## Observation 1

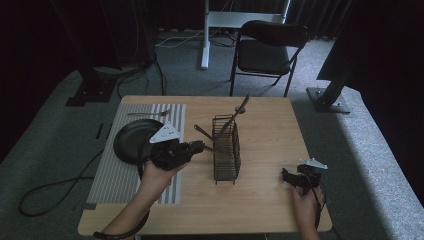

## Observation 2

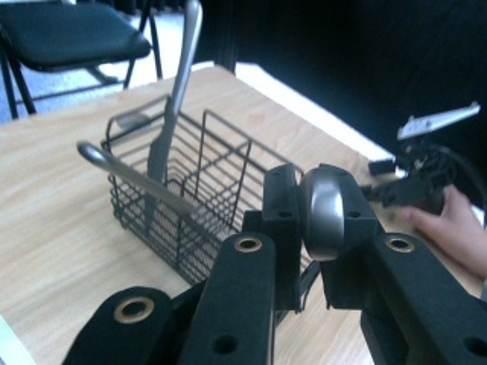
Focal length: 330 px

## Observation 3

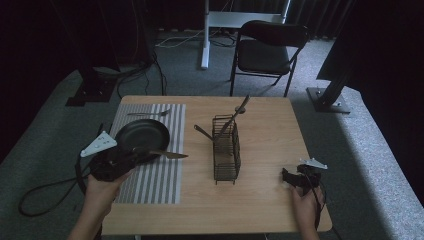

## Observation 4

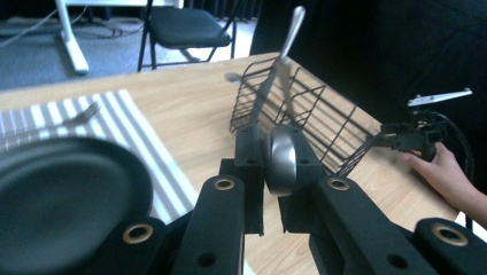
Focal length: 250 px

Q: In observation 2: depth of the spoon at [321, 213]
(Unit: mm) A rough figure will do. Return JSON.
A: {"answer_mm": 78}
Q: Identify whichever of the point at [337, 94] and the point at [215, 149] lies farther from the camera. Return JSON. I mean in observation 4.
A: {"answer": "point at [337, 94]"}
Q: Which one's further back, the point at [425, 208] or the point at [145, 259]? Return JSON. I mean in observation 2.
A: {"answer": "point at [425, 208]"}
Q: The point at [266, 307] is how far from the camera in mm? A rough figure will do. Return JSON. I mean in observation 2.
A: {"answer_mm": 55}
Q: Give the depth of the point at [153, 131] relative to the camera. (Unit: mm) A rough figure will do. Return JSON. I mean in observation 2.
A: {"answer_mm": 506}
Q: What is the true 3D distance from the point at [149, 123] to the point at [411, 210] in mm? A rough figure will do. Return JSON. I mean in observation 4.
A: {"answer_mm": 485}
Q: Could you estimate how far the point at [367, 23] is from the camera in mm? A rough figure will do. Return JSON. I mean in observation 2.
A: {"answer_mm": 1180}
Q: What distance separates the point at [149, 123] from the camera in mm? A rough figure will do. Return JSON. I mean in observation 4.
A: {"answer_mm": 441}
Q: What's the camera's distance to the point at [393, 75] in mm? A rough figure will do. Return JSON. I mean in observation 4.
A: {"answer_mm": 1266}
